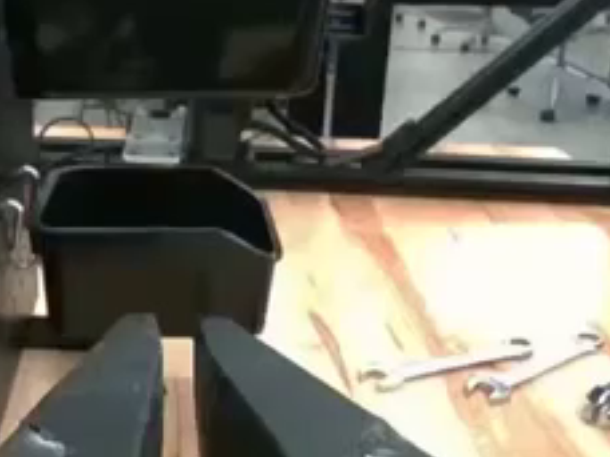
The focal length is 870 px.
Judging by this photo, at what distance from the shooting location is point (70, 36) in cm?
26.0

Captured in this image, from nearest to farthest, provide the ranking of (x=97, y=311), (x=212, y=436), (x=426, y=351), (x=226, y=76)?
(x=212, y=436)
(x=226, y=76)
(x=97, y=311)
(x=426, y=351)

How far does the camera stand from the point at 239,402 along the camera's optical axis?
8.6 centimetres

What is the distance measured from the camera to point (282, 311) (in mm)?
560

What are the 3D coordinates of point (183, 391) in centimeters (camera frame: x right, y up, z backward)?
(-6.2, -8.2, -43.5)

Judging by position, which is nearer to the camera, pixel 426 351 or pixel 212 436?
pixel 212 436

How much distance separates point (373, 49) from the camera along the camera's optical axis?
4.404ft

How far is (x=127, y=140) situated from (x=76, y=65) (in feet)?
1.852

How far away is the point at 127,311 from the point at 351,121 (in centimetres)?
102.0

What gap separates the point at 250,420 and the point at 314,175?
724mm

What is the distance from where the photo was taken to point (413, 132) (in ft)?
2.634

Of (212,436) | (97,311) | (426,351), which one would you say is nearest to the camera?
(212,436)

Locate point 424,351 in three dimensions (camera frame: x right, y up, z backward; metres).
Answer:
(0.065, -0.071, -0.533)

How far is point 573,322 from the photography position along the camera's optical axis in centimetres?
59.5

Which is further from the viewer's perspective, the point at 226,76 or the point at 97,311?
the point at 97,311

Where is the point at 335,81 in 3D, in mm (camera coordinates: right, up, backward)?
(40, 225, -1360)

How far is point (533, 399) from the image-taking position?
0.493 metres

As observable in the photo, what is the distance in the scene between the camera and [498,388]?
0.495m

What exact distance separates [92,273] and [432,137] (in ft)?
1.561

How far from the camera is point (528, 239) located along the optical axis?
0.736m

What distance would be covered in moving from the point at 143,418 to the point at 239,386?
0.047ft

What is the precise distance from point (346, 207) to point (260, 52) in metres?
0.495

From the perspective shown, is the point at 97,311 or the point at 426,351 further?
the point at 426,351
